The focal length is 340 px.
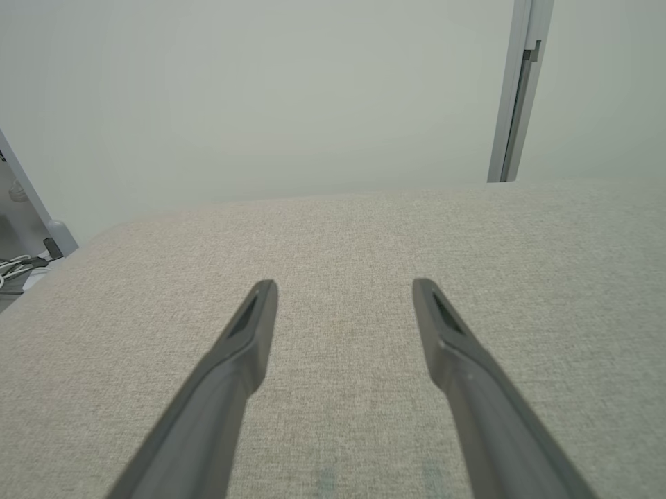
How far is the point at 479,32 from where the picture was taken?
22.45 inches

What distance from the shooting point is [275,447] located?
0.547 ft

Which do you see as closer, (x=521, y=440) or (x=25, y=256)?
(x=521, y=440)

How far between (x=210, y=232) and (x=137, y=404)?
21.5 centimetres

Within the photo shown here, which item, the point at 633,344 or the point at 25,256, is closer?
the point at 633,344

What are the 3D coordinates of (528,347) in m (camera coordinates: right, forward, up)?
(0.117, 0.192, -0.059)

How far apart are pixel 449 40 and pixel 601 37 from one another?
0.890ft

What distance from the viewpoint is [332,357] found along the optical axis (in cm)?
20.7

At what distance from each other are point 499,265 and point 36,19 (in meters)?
0.81

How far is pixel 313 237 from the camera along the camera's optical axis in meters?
0.34

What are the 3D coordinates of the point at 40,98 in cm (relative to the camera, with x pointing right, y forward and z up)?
(-54.4, 65.2, 28.3)

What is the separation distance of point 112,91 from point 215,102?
0.19m

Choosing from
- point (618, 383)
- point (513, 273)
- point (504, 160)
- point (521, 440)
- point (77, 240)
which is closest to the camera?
point (521, 440)

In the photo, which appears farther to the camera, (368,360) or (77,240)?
(77,240)

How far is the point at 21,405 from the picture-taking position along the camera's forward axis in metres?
0.21

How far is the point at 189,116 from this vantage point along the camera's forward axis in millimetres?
663

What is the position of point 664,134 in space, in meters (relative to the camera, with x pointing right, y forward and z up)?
(0.675, 0.636, 0.236)

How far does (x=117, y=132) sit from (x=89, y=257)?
0.41 m

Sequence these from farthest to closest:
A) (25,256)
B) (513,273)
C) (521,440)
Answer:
(25,256) > (513,273) > (521,440)

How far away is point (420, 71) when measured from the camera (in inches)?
23.84

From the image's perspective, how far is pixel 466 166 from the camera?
2.276 ft

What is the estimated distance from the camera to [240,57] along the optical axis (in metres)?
0.61

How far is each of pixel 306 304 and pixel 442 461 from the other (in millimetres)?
136
